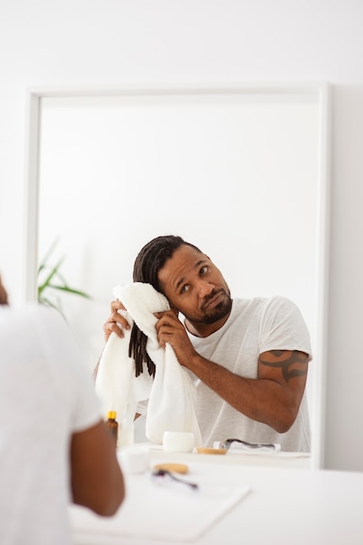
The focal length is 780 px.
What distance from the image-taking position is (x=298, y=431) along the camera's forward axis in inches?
77.8

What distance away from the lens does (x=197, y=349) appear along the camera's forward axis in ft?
6.65

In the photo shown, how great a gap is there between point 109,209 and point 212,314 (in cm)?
40

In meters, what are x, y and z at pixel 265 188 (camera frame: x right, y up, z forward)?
(0.22, 0.21, 2.01)

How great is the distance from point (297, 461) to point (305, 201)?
0.66m

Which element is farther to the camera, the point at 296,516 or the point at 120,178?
the point at 120,178

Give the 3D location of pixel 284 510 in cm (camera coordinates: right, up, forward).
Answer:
(21, -49, 160)

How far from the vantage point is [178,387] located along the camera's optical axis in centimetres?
201

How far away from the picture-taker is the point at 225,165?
6.66 feet

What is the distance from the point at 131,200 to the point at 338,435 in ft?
2.66

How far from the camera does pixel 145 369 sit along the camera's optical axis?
6.73 ft

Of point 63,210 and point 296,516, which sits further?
point 63,210

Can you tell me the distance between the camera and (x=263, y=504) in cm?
164

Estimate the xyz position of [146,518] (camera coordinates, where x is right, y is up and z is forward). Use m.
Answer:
(-0.07, -0.47, 1.49)

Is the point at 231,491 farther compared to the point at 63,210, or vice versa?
the point at 63,210

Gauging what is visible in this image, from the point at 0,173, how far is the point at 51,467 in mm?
1314

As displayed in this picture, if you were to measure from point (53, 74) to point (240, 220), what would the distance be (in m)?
0.67

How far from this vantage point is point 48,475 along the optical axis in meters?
1.06

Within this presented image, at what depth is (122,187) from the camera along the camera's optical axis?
6.85 feet

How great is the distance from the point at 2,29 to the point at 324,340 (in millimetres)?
1249

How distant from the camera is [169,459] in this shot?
6.58ft
